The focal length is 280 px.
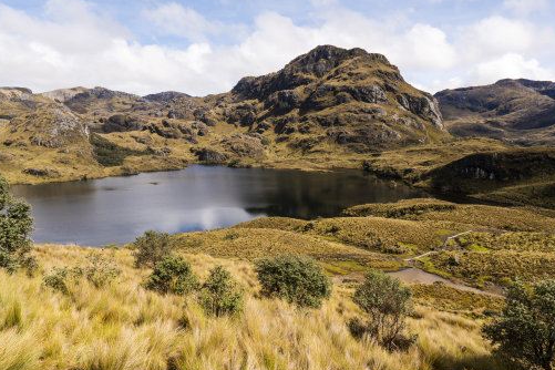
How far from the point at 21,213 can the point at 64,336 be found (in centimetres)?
1036

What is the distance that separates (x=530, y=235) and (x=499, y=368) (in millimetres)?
73810

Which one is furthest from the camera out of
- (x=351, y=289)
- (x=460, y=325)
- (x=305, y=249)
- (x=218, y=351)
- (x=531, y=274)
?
(x=305, y=249)

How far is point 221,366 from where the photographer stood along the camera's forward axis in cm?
327

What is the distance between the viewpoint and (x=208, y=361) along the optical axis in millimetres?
3164

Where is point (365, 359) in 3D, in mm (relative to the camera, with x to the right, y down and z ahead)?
(1552, 3089, 4710)

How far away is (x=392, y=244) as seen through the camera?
59.8 meters

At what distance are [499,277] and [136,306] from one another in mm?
52892

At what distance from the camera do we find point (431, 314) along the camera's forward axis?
20160 mm

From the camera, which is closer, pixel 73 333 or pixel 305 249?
pixel 73 333

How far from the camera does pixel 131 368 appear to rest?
3201mm

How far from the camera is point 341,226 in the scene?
72.5m

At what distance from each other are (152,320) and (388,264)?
5083 centimetres

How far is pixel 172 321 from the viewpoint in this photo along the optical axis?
493 cm

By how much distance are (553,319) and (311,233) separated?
6676cm

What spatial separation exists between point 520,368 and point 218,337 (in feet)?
22.3

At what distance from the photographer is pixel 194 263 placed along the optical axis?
840 inches

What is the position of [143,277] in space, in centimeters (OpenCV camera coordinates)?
(-651, 462, 1407)

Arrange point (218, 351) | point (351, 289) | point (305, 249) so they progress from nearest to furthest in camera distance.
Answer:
point (218, 351) → point (351, 289) → point (305, 249)

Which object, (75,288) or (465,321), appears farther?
(465,321)

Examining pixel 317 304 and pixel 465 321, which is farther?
pixel 465 321

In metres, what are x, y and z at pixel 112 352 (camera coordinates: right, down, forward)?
(-1.77, 1.83, 3.07)

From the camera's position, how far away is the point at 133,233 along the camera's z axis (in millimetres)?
80521
